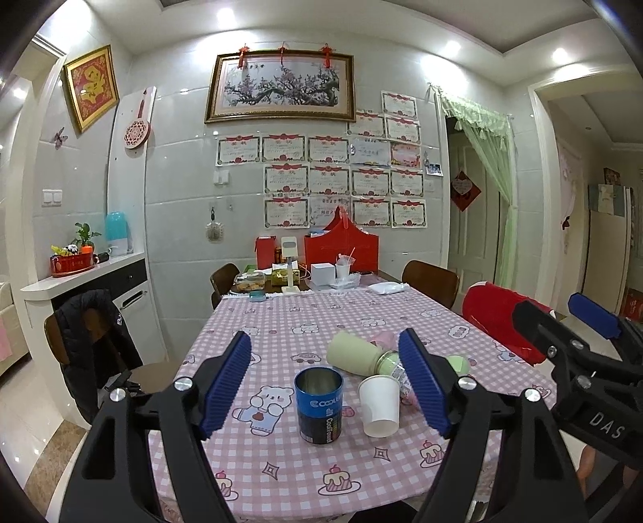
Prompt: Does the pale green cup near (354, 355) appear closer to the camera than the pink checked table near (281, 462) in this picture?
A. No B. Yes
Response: A. No

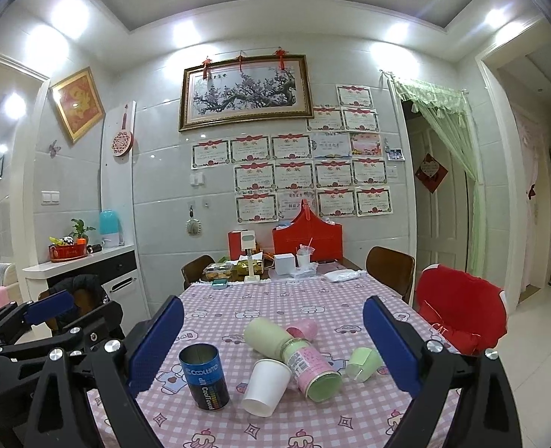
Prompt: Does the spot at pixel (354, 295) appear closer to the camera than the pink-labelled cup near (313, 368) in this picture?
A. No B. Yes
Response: A. No

